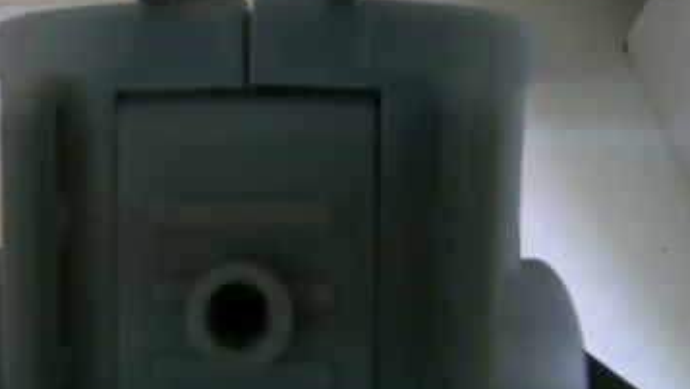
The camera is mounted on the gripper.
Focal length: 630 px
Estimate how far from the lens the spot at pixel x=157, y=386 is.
5.5 centimeters.

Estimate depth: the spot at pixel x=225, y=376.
The depth is 5.6 centimeters.

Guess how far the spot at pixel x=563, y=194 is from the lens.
That's 17.8 centimeters.

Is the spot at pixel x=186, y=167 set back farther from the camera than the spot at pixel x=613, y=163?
No.

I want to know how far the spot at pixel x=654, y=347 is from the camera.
Estimated at 15.9 centimeters.

